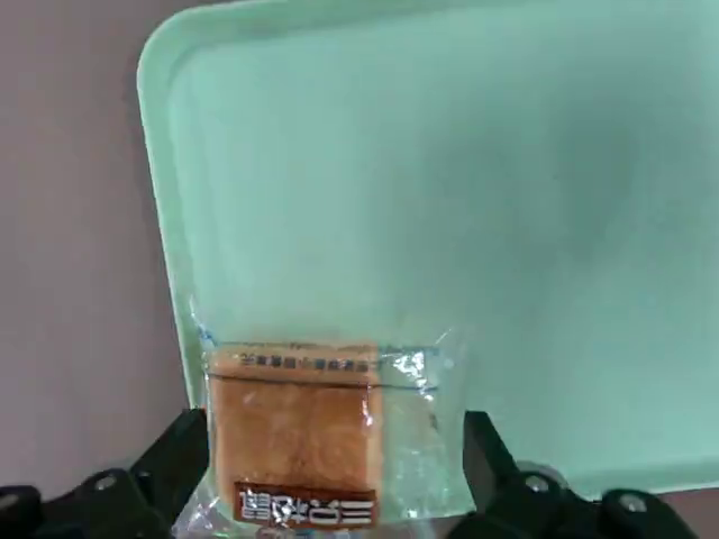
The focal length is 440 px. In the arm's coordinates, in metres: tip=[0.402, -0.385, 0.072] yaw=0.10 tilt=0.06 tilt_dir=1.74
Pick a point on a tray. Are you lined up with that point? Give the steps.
Tray: pixel (402, 168)
Spot straight below the gripper: (343, 390)
Error right in the picture ≈ 0.028 m
Error up in the picture ≈ 0.100 m
Picture right, in the arm's axes = (cos(yaw), sin(yaw)) = (cos(0.10), sin(0.10)) = (0.995, 0.100)
Picture up, in the arm's axes = (-sin(yaw), cos(yaw)) = (-0.100, 0.995)
Move = error right × picture right + error up × picture up = 0.028 × (0.995, 0.100) + 0.100 × (-0.100, 0.995) = (0.018, 0.102) m
New position = tip + move = (0.402, -0.385) + (0.018, 0.102) = (0.420, -0.283) m
Distance to move = √(0.018² + 0.102²) = 0.104 m
Lined up (within 0.02 m)? 0.104 ≥ 0.02, so no
